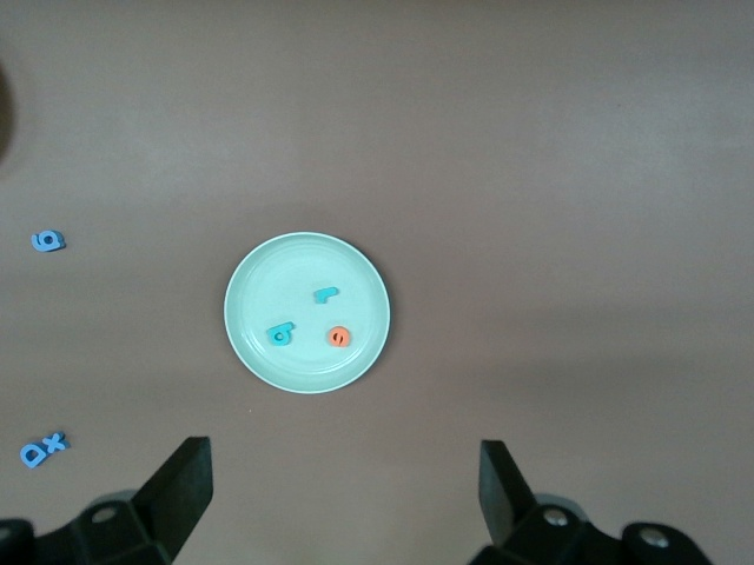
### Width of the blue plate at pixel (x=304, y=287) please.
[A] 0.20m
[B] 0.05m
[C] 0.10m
A

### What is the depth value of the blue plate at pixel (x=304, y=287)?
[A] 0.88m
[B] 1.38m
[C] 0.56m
C

